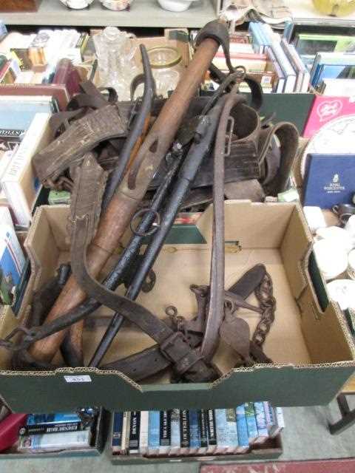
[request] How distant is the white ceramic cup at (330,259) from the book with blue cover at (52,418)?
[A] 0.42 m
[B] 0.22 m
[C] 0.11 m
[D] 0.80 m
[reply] D
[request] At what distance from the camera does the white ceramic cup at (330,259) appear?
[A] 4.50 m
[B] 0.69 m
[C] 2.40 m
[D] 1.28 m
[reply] D
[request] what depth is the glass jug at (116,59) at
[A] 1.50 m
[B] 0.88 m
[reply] A
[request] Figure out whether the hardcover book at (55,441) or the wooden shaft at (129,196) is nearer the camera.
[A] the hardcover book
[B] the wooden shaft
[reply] B
